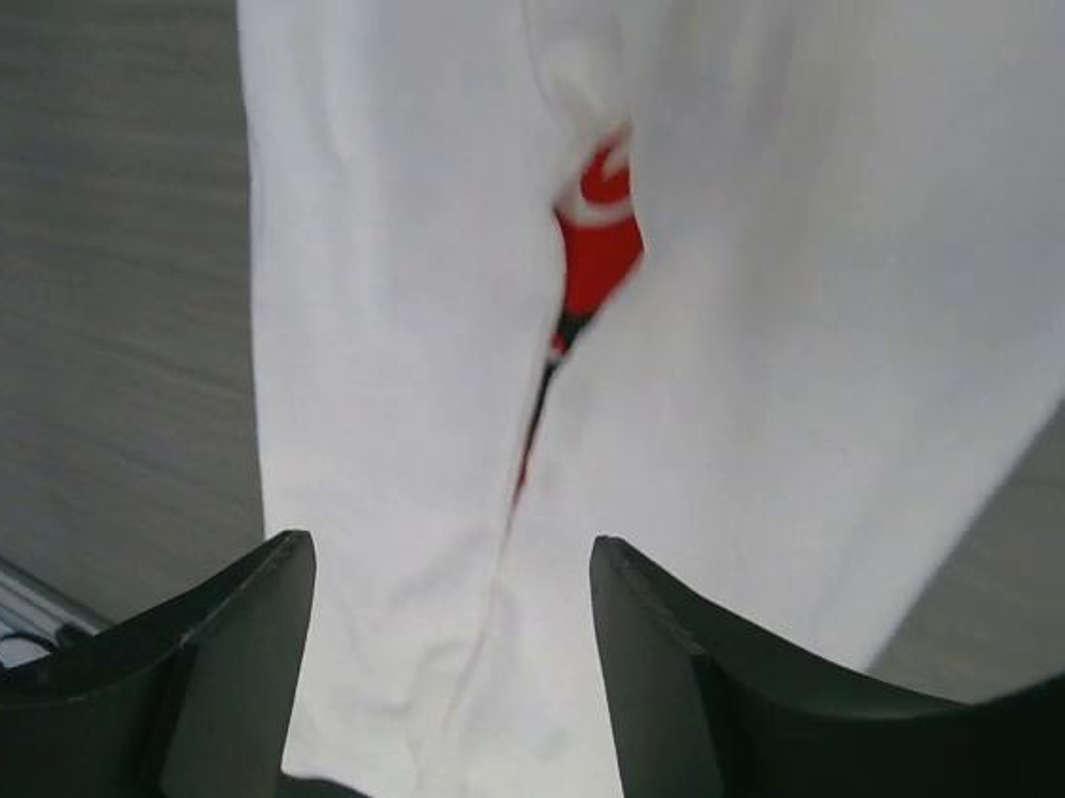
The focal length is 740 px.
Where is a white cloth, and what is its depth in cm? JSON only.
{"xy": [823, 368], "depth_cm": 19.4}
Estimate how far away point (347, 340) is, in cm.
27.8
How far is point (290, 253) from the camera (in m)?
0.27
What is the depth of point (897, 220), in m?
0.17
